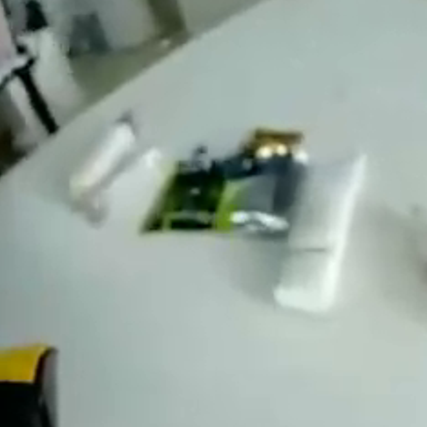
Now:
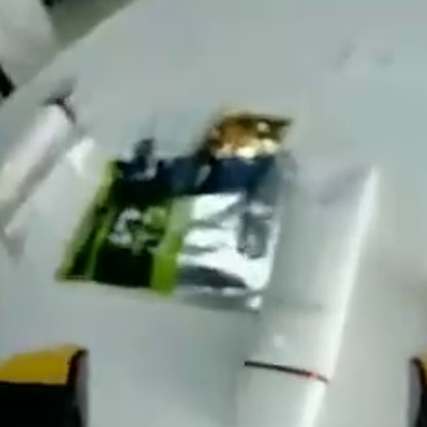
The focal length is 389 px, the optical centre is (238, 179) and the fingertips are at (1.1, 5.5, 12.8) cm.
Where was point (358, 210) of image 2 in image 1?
[352, 178]
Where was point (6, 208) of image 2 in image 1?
[91, 191]
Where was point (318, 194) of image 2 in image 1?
[325, 171]
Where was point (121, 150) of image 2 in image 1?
[181, 154]
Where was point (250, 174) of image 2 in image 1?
[282, 163]
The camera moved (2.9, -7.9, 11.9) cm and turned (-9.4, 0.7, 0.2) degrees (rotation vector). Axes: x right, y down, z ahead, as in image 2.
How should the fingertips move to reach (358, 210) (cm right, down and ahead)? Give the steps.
Same point in image 1: (352, 178)
Lens distortion: small
Corrected for the turn = (352, 178) rotated by (9.4, -0.7, -0.2) degrees = (348, 113)
Parallax in y = 113 - 210 = -97 px
Pixels from centre = 113 - 179 = -66 px
Depth = (focal length * move down - pixels from centre * move ahead) / parallax = (389 * (-7.9) - (-66) * 11.9) / (-97) = (-3073.1 - (-785.4)) / (-97) = -2287.7 / (-97) = 23.6 cm
Right of the camera ~ 7.5 cm
Down from the camera ~ 2.0 cm
Offset = (right, down, depth) - fingertips = (7.5, 2.0, 23.6) - (1.1, 5.5, 12.8) = (6.4, -3.5, 10.8) cm
Is that point where the fingertips would close? no
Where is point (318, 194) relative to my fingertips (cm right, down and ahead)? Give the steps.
Same point in image 1: (325, 171)
Lens distortion: small
Corrected for the turn = (325, 171) rotated by (9.4, -0.7, -0.2) degrees = (321, 106)
Parallax in y = 106 - 194 = -88 px
Pixels from centre = 106 - 179 = -73 px
Depth = (focal length * move down - pixels from centre * move ahead) / parallax = (389 * (-7.9) - (-73) * 11.9) / (-88) = (-3073.1 - (-868.7)) / (-88) = -2204.4 / (-88) = 25.1 cm
Right of the camera = (x - centre x) * depth / focal length = (318 - 238) * 25.1 / 389 = 5.2 cm
Down from the camera = (y - centre y) * depth / focal length = (194 - 179) * 25.1 / 389 = 1.0 cm
Offset = (right, down, depth) - fingertips = (5.2, 1.0, 25.1) - (1.1, 5.5, 12.8) = (4.1, -4.5, 12.3) cm
Is that point where the fingertips would close? no
